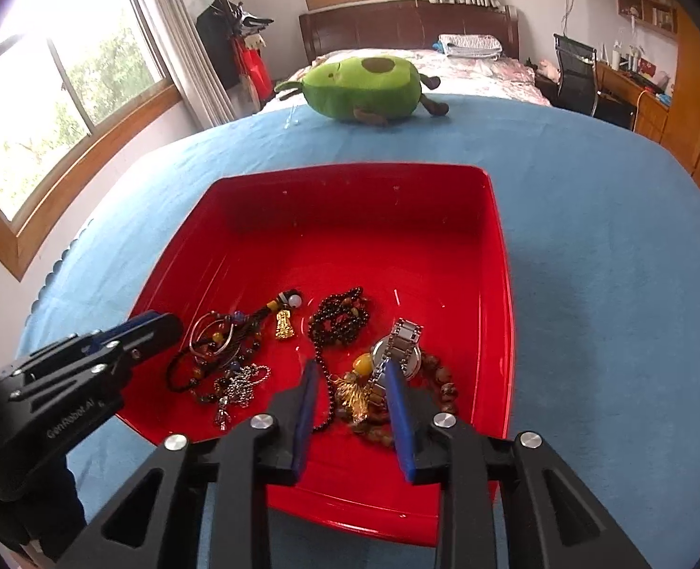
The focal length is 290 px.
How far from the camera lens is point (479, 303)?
20.1 centimetres

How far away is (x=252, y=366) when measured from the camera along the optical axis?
0.20 metres

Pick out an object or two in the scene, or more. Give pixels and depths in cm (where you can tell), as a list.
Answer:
- watch (398,348): 16.8 cm
- black bead necklace (339,320)
- wood-bead bracelet (439,380)

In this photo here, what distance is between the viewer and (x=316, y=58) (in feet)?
6.06

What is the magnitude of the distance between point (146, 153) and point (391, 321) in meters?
1.80

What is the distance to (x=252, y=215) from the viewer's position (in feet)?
0.92

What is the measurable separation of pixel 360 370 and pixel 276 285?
0.11 meters

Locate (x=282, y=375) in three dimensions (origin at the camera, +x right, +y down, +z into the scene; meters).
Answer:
(-0.049, 0.066, 0.200)

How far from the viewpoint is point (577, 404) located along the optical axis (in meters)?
0.14

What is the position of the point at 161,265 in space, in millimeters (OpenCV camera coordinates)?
(-158, -17, 206)

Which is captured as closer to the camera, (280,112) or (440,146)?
(440,146)

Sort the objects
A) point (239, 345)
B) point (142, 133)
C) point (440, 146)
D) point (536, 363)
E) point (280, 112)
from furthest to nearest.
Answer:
point (142, 133), point (280, 112), point (440, 146), point (239, 345), point (536, 363)

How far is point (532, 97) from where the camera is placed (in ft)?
3.76

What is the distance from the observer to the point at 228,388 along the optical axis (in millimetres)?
195

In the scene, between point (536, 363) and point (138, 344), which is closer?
point (138, 344)

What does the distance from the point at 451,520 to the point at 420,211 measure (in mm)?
224

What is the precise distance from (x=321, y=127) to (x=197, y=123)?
5.740 feet

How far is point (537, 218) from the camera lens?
23.4cm
